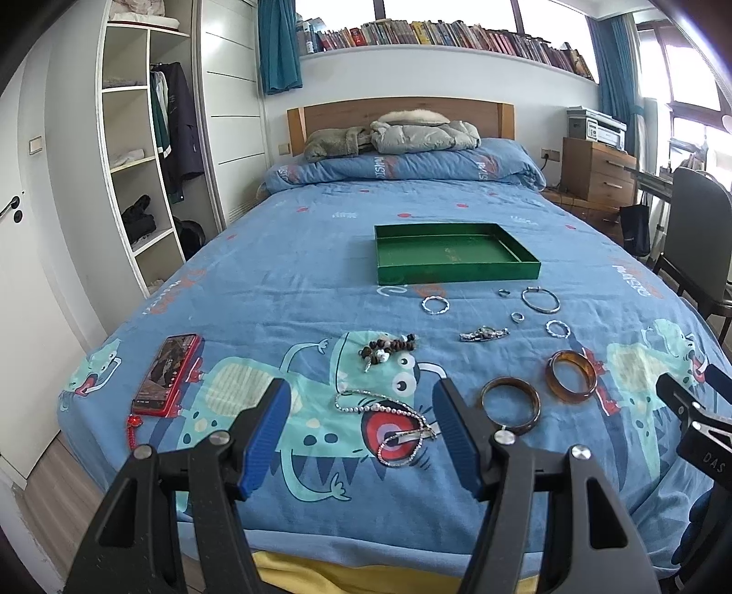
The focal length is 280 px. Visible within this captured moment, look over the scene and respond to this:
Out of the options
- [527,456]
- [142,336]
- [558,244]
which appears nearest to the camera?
[527,456]

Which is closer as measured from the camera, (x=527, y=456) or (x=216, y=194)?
(x=527, y=456)

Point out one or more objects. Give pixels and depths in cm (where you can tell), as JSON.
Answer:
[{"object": "dark brown bangle", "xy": [510, 405]}, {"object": "dark bead bracelet", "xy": [388, 348]}, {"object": "sparkly chain necklace", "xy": [377, 408]}, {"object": "amber bangle", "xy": [571, 376]}, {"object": "watch", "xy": [483, 335], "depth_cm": 34.3}, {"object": "empty green tray", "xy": [525, 271], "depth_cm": 43.6}]

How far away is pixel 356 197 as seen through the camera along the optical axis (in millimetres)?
1028

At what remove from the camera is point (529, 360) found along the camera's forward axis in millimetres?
298

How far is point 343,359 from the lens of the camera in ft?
1.12

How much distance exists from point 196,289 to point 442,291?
1.655 ft

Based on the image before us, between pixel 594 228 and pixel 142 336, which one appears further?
pixel 594 228

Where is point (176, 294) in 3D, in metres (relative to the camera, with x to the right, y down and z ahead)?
(-0.424, -0.032, 0.543)

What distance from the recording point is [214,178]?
1265mm

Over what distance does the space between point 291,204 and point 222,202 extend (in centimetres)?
59.9

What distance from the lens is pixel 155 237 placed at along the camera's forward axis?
3.233 feet

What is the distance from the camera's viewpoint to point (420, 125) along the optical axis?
1277mm

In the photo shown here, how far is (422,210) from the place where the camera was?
2.680ft

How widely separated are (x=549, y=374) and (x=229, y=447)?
12.99 inches

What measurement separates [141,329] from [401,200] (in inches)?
35.10

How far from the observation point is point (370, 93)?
1.50 m

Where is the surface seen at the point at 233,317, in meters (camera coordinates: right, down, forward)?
(-0.217, 0.016, 0.438)
